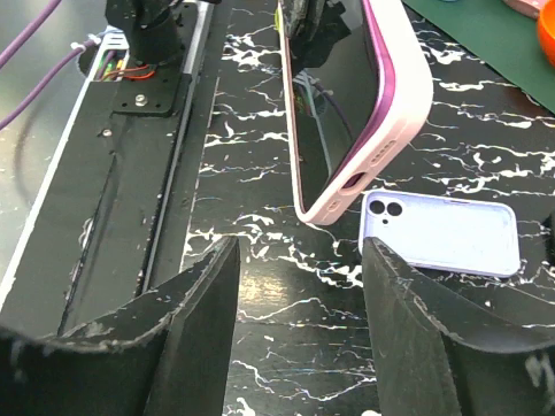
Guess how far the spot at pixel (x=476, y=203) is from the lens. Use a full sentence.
The spot at pixel (x=476, y=203) has a depth from the camera of 44.7 cm.
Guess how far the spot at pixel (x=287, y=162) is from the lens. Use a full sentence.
The spot at pixel (x=287, y=162) has a depth from the camera of 49.2 cm.
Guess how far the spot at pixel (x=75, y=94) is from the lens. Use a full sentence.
The spot at pixel (x=75, y=94) has a depth from the camera of 55.3 cm.
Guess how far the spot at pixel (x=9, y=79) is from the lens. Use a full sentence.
The spot at pixel (x=9, y=79) has a depth from the camera of 56.8 cm.
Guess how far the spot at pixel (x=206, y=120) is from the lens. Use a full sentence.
The spot at pixel (x=206, y=120) has a depth from the camera of 52.8 cm.
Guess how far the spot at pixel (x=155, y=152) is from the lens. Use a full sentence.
The spot at pixel (x=155, y=152) has a depth from the camera of 50.4 cm.
